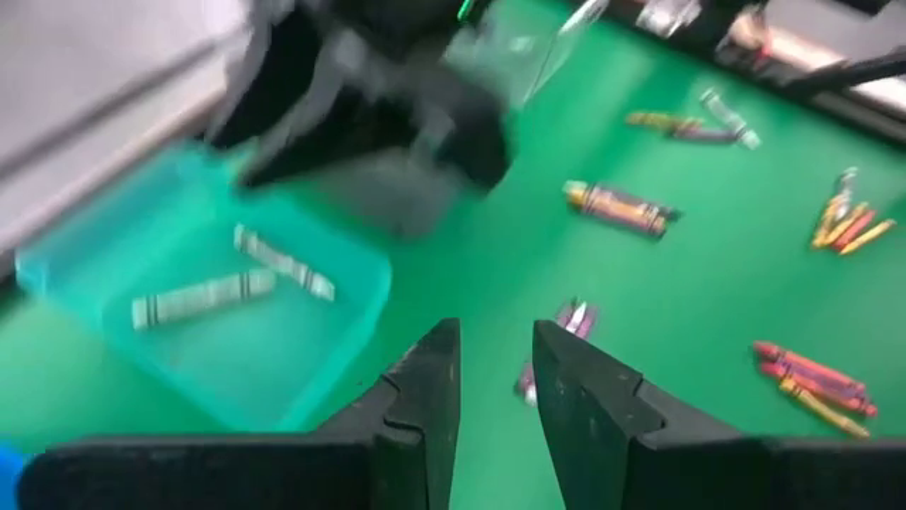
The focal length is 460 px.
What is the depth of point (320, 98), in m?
0.197
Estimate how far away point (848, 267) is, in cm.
44.9
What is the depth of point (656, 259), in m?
0.415
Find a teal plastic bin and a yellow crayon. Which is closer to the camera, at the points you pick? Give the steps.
Teal plastic bin: at (252, 359), depth ≈ 31.3 cm
Yellow crayon: at (879, 231), depth ≈ 47.5 cm
Depths: 31.3 < 47.5
Closer to the camera: teal plastic bin
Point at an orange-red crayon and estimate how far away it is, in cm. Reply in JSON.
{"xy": [769, 352], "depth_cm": 37.6}
